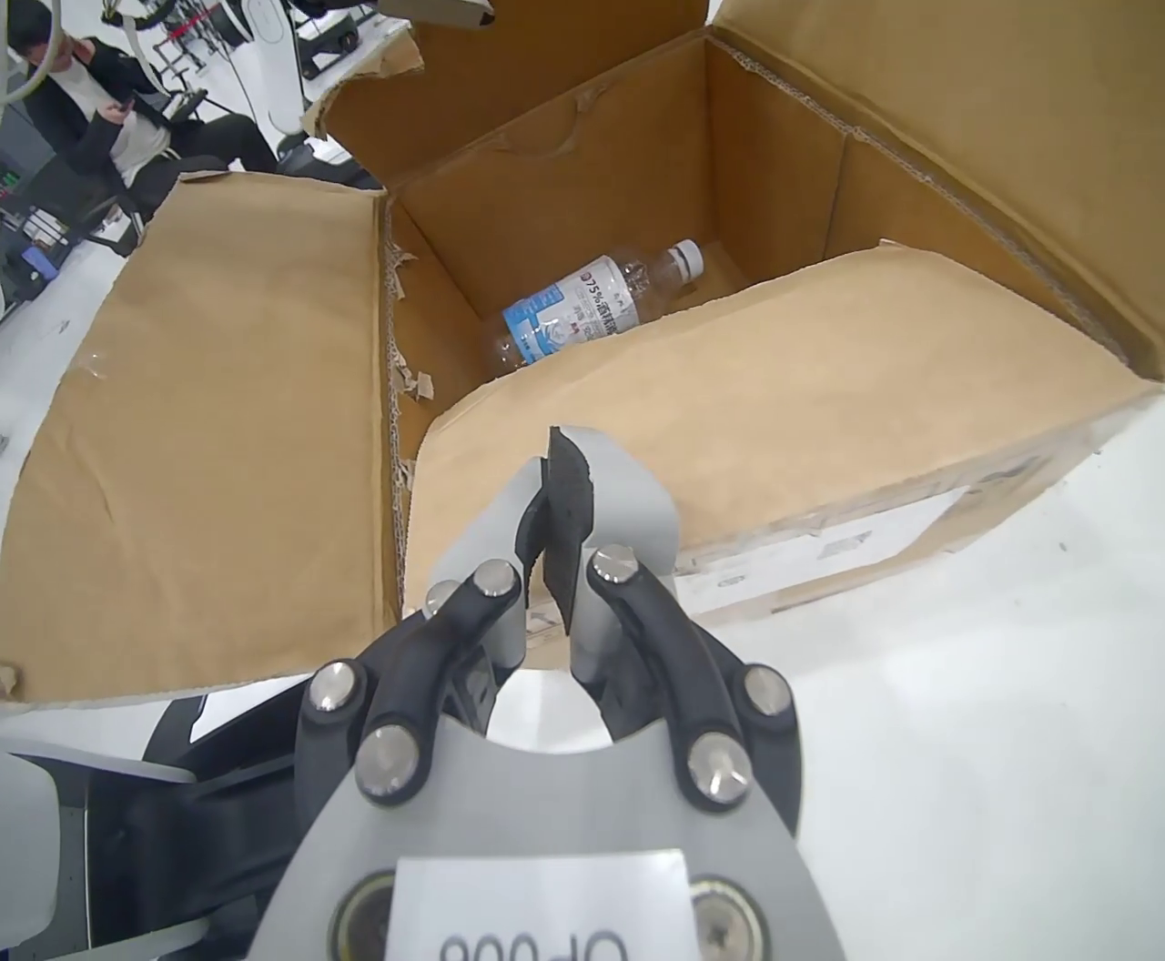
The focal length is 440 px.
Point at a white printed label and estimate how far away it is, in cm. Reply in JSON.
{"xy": [588, 305], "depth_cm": 31.7}
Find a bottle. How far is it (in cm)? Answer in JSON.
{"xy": [621, 291], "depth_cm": 31.5}
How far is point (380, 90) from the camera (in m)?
0.216
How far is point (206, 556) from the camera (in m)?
0.139
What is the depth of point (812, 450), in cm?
12.6
